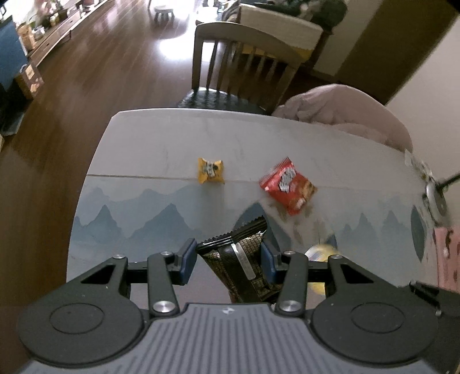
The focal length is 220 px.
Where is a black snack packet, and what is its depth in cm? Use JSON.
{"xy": [239, 256], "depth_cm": 14.2}
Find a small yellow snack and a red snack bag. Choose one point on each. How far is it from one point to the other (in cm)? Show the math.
Small yellow snack: pixel (210, 170), depth ~ 41.3 cm
Red snack bag: pixel (287, 185), depth ~ 42.7 cm
Difference across the image ~ 15.8 cm
Depth difference = 42.7 - 41.3 = 1.4 cm
Total distance = sqrt(difference across the image**2 + depth difference**2) = sqrt(15.8**2 + 1.4**2) = 15.9 cm
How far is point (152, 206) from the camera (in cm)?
38.9
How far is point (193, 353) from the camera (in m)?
0.042
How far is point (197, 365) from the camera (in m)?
0.038
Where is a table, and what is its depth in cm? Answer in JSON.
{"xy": [143, 150], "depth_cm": 42.9}
